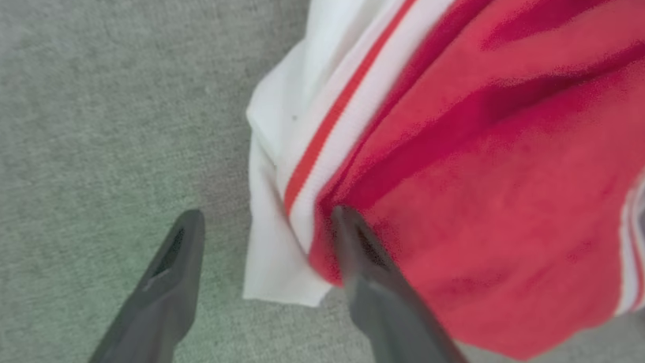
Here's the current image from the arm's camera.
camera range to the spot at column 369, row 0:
0.097 m
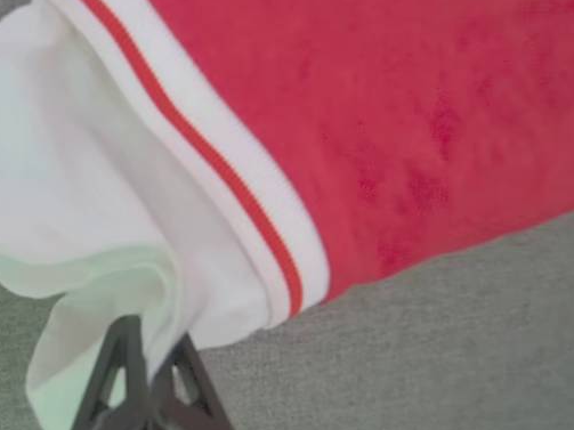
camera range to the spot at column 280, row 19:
0.148 m
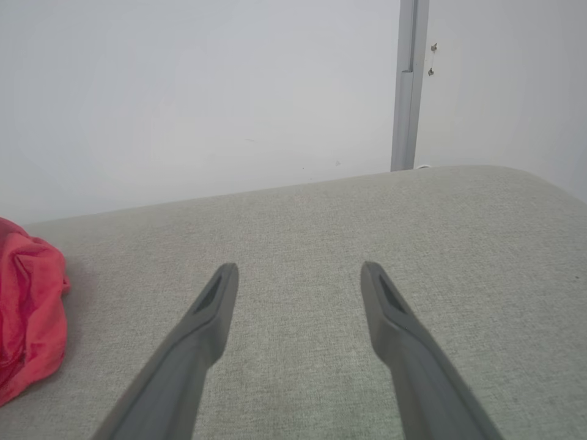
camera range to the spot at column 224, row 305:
0.091 m
